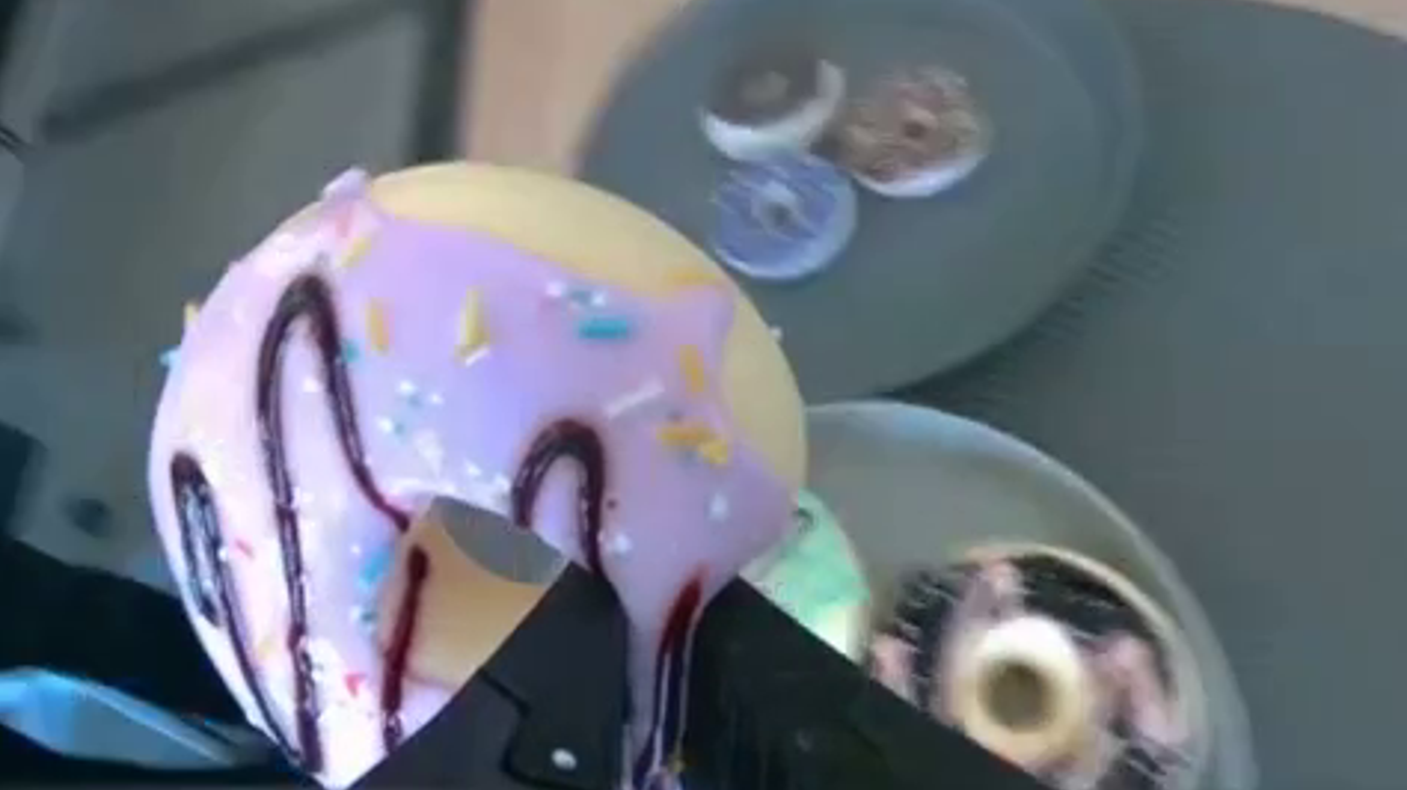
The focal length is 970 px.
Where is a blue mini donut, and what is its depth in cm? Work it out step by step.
Position in the image: (782, 200)
Edges: (713, 218), (856, 218)
Size in the image = 856 - 713 = 143 px
Actual size ~ 5.3 cm
Distance from the camera = focal length * actual size / size in the image = 970 * 5.3 / 143 = 36.0 cm
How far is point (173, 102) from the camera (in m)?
1.99
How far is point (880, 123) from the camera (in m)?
0.34
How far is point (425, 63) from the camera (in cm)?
48.0
